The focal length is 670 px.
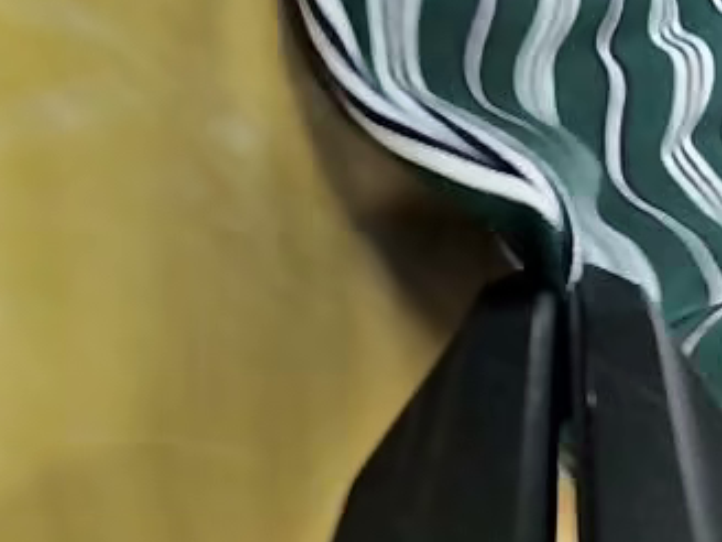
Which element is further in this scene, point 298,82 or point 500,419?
point 298,82

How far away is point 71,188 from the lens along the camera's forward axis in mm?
89

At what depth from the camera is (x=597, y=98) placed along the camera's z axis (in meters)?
0.134

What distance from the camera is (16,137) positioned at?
0.287ft

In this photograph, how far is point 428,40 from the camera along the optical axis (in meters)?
0.107

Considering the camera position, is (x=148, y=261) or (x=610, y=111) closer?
(x=148, y=261)

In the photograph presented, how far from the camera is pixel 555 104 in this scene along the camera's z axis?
5.00 inches

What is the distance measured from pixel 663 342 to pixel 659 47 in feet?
0.343

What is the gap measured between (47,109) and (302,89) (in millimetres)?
34

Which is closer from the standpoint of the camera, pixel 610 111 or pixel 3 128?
pixel 3 128

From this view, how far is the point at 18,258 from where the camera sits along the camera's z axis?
0.086 meters

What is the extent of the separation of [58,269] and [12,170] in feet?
0.041

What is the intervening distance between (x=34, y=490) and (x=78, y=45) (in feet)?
0.175

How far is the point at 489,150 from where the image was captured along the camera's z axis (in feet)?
0.304

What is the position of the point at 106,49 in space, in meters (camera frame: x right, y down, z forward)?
(-0.032, -0.029, 0.093)

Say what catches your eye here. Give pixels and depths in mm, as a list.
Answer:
- wooden worktop [25, 109]: 88 mm

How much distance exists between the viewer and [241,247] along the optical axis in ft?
0.325

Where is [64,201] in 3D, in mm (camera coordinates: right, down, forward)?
(-35, -9, 89)
